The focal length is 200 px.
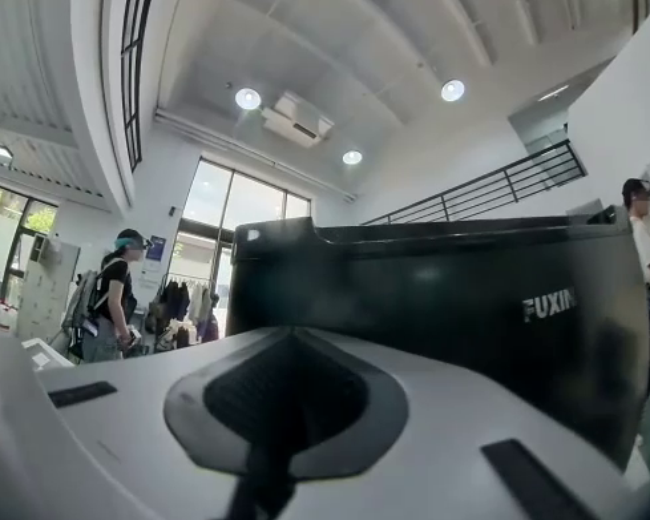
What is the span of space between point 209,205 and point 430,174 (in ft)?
18.311

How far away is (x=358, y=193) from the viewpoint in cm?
652.1

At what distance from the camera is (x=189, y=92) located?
3.164 metres

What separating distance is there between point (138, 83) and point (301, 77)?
338.7cm

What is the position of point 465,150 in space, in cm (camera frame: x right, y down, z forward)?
(347.7, -245.6, 397.5)

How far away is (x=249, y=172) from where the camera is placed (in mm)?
4814

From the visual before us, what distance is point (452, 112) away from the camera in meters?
4.071

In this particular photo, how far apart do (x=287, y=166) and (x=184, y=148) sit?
2.731 m

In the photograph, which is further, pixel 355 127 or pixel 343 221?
pixel 343 221

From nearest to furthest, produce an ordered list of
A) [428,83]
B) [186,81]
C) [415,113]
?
1. [186,81]
2. [428,83]
3. [415,113]

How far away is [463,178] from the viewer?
4.066 meters

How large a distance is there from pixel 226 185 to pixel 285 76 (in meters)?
3.047

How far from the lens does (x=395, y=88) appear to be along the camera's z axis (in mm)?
3935

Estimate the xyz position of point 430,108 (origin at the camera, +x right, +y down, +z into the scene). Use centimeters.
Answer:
(314.5, -412.8, 450.6)

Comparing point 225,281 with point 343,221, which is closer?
point 225,281

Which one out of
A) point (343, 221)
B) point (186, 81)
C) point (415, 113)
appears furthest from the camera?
point (343, 221)

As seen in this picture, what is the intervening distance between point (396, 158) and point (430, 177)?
127.8 cm

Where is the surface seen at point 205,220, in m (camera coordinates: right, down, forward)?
(-2.737, -0.868, 4.046)

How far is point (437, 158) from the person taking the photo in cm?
451.0

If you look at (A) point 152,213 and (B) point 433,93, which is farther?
(B) point 433,93

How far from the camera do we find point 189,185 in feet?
12.005

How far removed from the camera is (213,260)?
408.6 centimetres

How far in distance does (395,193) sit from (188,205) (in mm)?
5436
